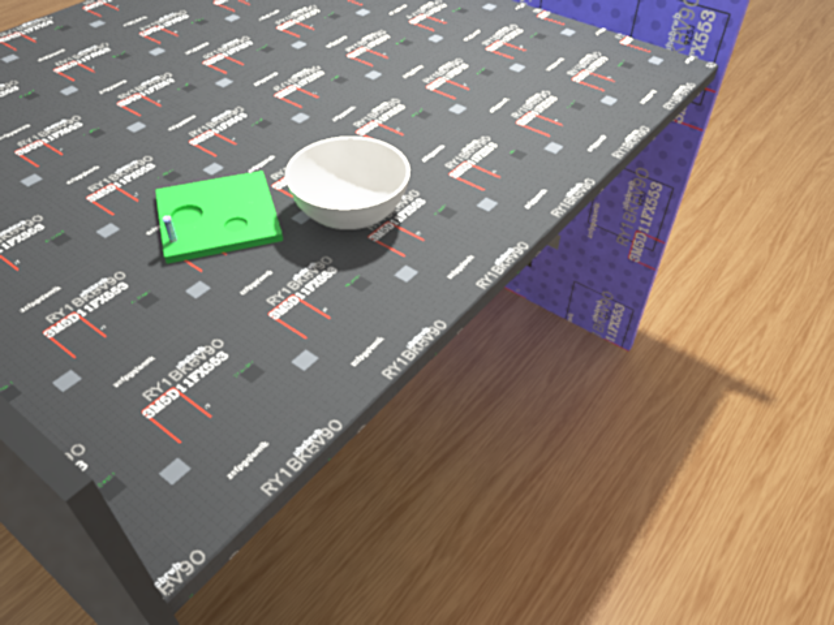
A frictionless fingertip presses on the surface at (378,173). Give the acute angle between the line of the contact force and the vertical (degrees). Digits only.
54
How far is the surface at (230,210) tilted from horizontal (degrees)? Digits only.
0
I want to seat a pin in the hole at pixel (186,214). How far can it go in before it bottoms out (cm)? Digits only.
0.7
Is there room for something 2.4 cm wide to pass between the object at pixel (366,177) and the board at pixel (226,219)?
Yes
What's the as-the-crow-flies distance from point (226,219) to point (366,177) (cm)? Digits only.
20.6
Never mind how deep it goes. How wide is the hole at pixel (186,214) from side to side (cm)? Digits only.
4.4
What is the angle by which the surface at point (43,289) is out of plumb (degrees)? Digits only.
90
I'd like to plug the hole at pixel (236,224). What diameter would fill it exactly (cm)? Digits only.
3.1
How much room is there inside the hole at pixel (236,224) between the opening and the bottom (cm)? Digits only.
0.4
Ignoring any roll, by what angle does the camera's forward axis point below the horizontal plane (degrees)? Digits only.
46
